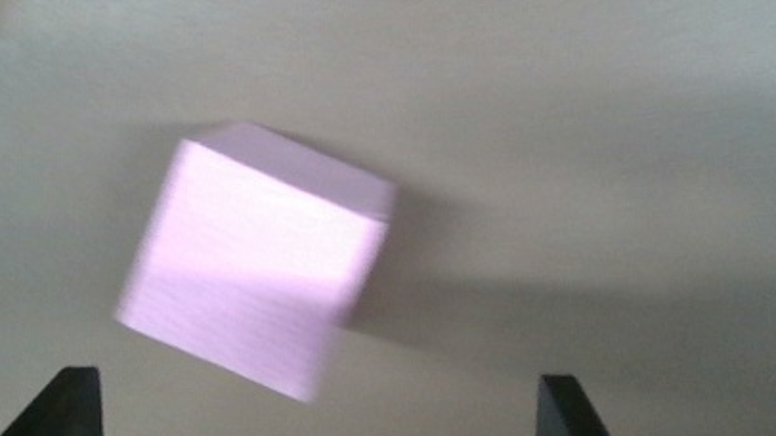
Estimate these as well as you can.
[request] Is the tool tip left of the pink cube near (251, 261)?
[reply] nope
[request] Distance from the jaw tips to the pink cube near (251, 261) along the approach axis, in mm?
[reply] 49 mm
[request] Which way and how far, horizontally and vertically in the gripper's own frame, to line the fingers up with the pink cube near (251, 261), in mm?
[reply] 23 mm to the left, then 21 mm up
